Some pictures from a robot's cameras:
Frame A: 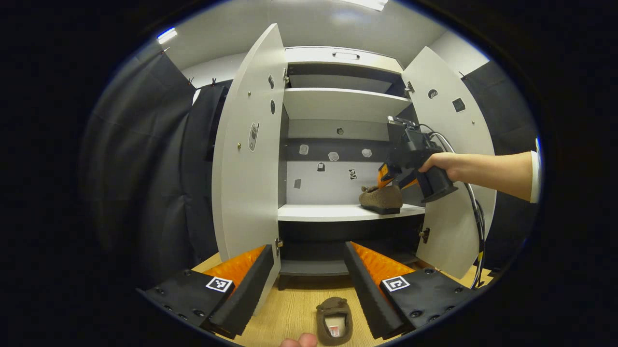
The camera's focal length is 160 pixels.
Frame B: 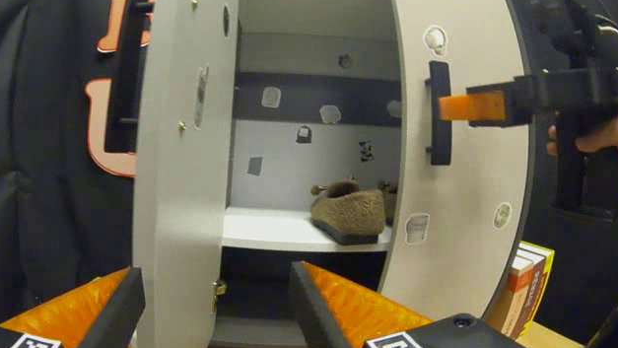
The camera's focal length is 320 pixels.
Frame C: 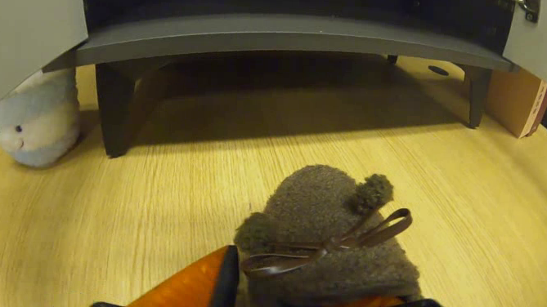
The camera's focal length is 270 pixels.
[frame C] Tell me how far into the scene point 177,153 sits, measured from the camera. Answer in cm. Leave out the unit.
25.1

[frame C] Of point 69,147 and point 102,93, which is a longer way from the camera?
point 69,147

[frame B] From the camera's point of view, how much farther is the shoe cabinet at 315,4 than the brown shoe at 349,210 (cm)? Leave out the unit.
9.5

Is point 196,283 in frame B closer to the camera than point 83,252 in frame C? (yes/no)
No

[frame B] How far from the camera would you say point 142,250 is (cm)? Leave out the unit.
16.1

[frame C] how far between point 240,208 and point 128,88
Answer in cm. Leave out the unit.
16.1

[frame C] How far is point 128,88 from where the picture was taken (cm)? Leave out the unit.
21.0

